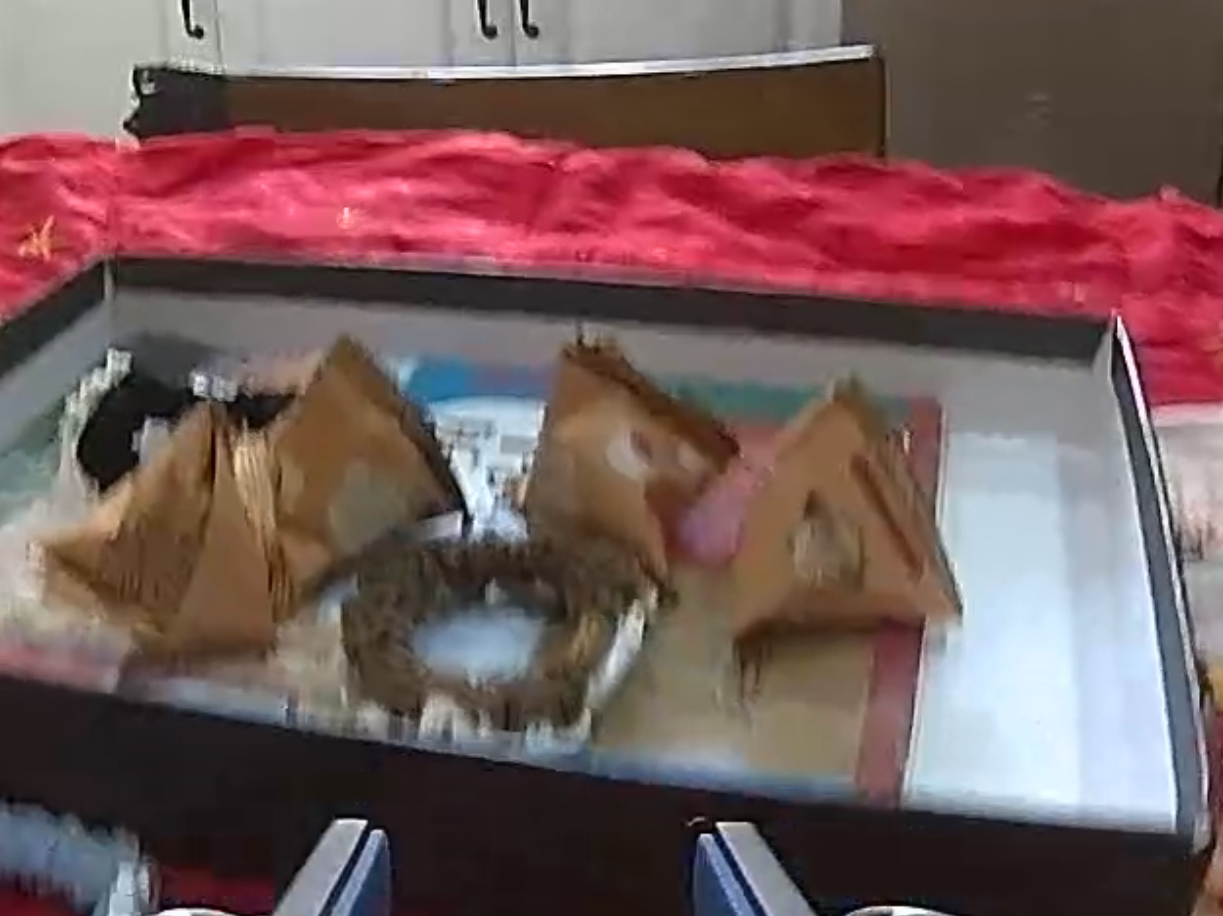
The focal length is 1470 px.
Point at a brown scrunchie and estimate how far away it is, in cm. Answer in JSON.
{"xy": [582, 588], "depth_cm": 30.6}
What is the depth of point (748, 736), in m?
0.288
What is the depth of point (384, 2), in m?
1.866
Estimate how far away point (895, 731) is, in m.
0.286
